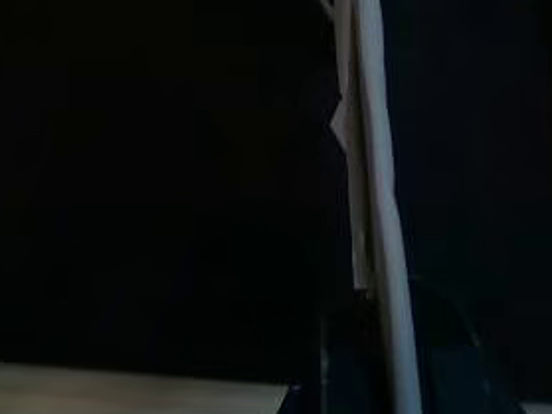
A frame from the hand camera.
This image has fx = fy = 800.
How far away does the point at (196, 82) sit from the point where this was shot in m? 0.871 meters
Camera-to-point at (463, 409) range in m? 0.072 meters
At what distance from the camera does the point at (198, 30) appear in m? 0.903 meters
Does the point at (30, 371) lie farther from the camera than the point at (206, 141)? Reply YES or NO. NO
What depth does the camera see the point at (68, 74) at in m? 0.866 meters
